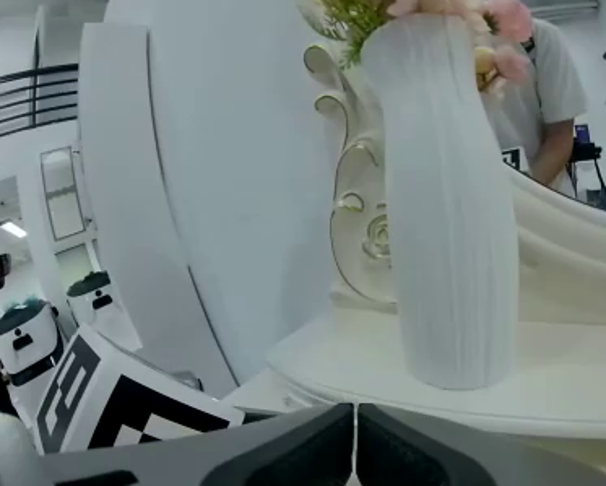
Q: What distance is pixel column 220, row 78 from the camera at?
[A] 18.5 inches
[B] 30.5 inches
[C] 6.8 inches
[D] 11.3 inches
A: A
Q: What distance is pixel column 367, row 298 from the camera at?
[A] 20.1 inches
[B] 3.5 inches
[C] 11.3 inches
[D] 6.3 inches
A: C
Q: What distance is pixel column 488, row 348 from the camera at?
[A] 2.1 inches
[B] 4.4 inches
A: B
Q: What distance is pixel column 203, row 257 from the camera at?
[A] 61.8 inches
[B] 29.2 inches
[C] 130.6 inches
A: B
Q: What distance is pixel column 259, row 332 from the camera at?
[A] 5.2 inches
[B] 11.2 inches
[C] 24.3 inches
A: C
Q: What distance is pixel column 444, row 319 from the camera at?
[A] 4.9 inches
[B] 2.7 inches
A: A
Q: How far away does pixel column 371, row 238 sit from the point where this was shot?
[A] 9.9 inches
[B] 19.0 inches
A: A
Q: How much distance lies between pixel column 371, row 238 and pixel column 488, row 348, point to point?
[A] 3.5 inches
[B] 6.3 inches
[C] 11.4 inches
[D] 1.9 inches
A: B
